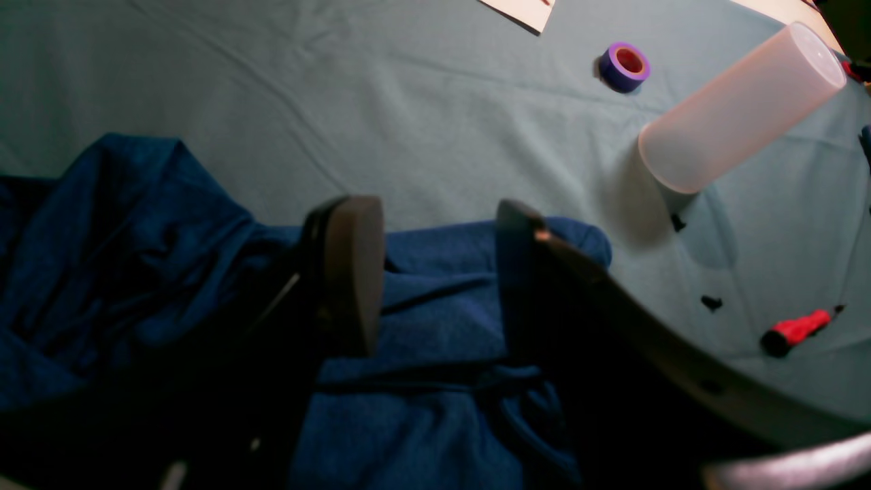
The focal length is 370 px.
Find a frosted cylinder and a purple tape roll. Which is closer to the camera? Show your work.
Frosted cylinder: at (738, 112), depth ≈ 28.8 cm
Purple tape roll: at (625, 67), depth ≈ 39.4 cm
Depths: 28.8 < 39.4
Closer to the camera: frosted cylinder
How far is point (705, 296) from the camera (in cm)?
31.4
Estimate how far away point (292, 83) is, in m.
0.281
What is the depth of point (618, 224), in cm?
31.8
